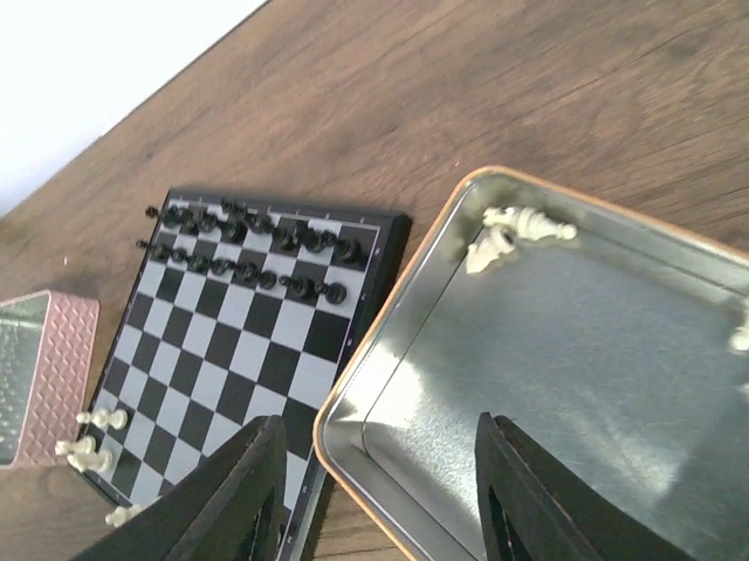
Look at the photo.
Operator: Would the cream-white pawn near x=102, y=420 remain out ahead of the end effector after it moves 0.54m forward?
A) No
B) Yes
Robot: A)
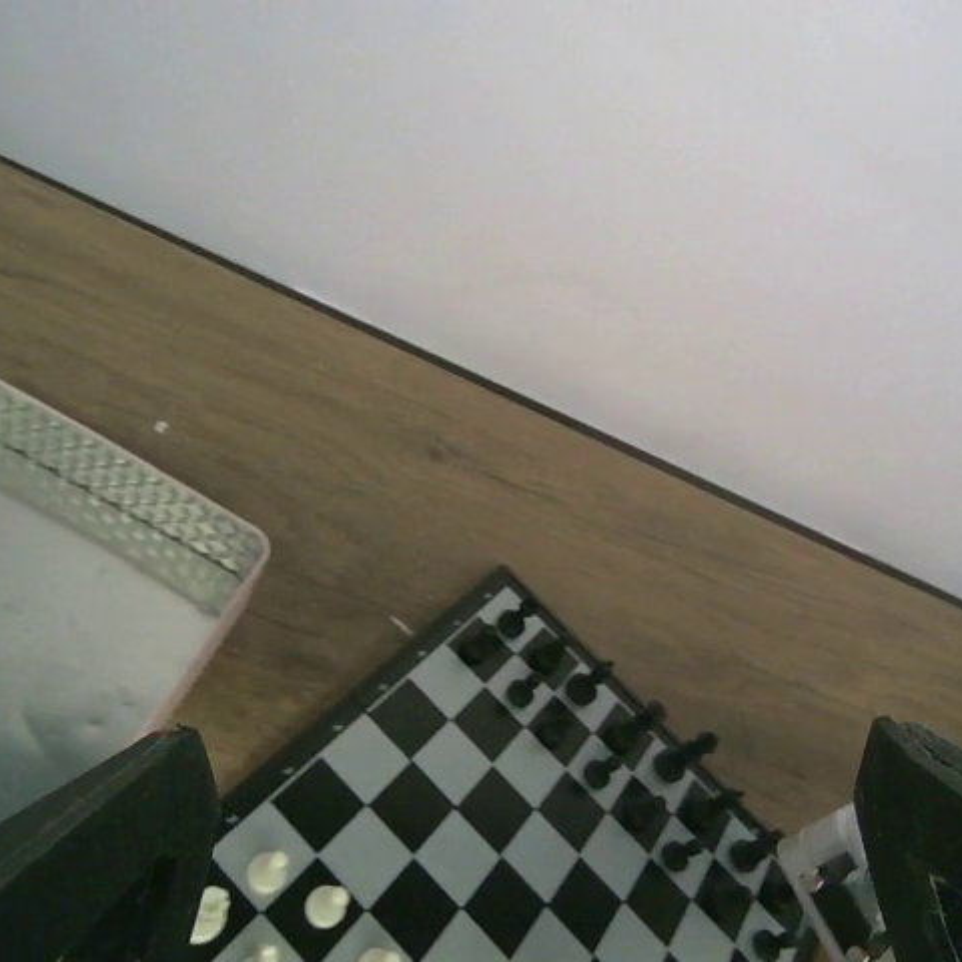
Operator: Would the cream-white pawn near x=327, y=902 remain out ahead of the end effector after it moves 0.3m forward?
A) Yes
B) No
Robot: B)
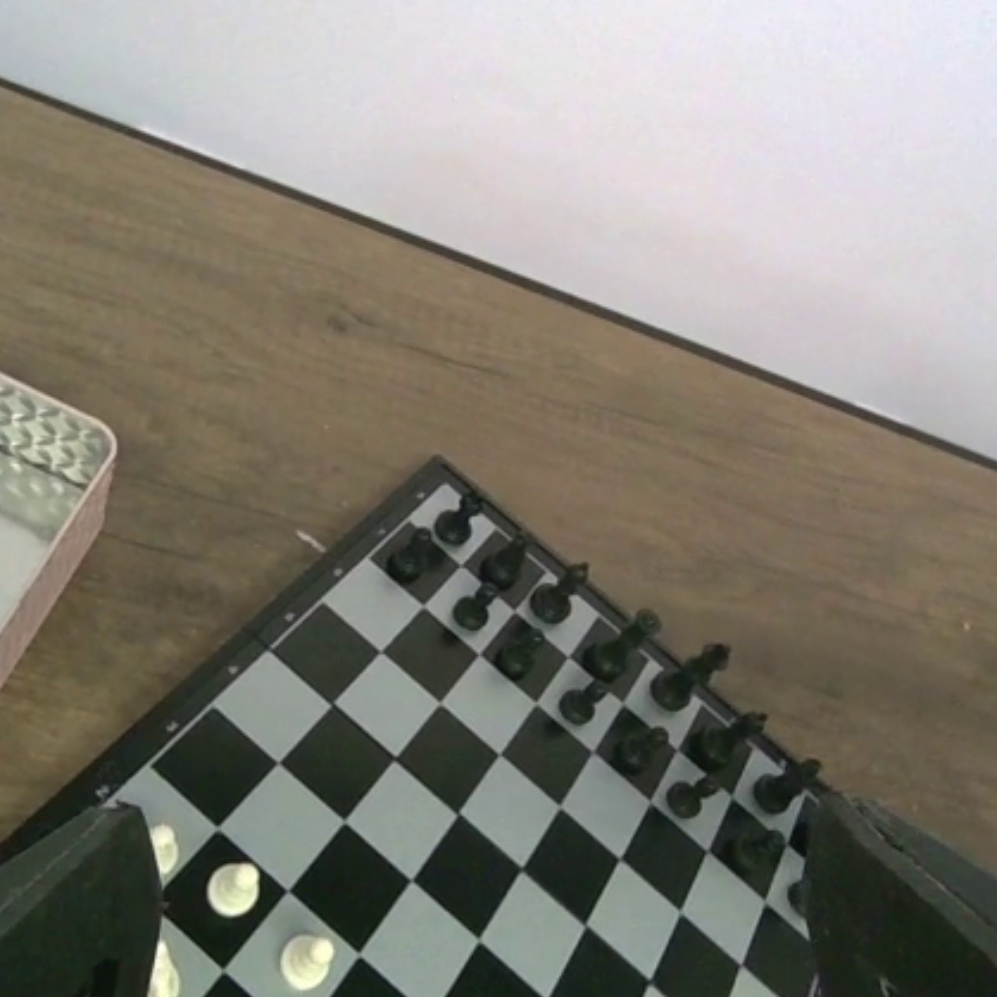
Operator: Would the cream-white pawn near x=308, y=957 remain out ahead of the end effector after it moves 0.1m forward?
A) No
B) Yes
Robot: B)
